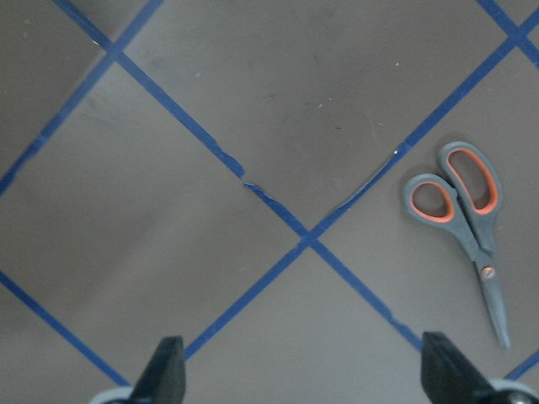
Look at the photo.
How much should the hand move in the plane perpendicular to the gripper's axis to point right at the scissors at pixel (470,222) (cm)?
Right 16.0 centimetres and up 2.2 centimetres.
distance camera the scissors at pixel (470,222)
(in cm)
34.1 centimetres.
